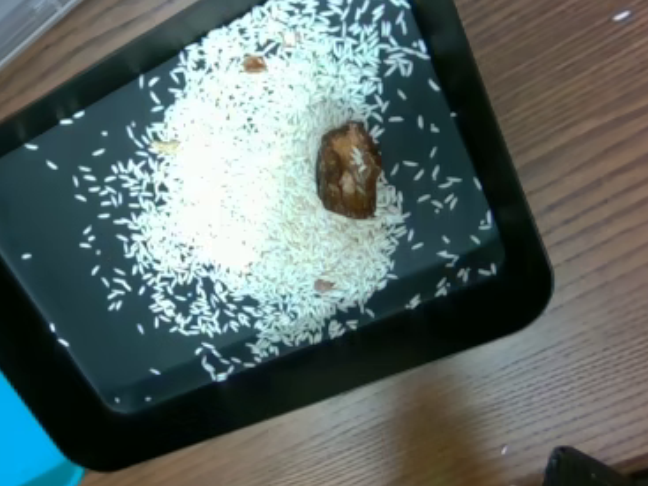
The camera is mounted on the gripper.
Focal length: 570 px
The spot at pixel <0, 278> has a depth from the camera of 302 mm.
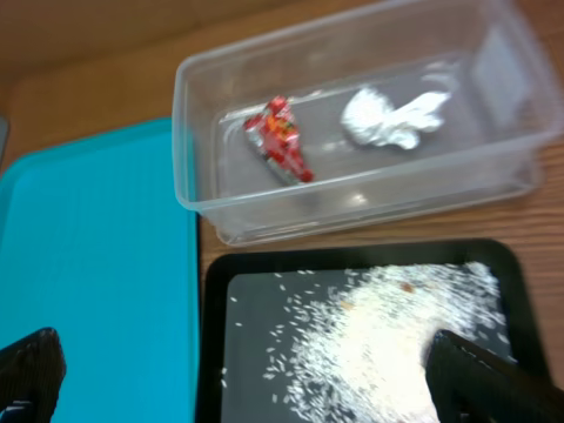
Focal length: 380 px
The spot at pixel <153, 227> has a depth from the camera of 445 mm.
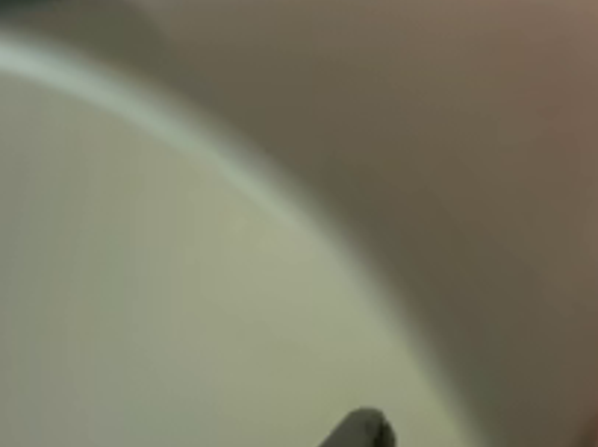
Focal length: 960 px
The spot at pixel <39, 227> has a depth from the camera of 109 mm.
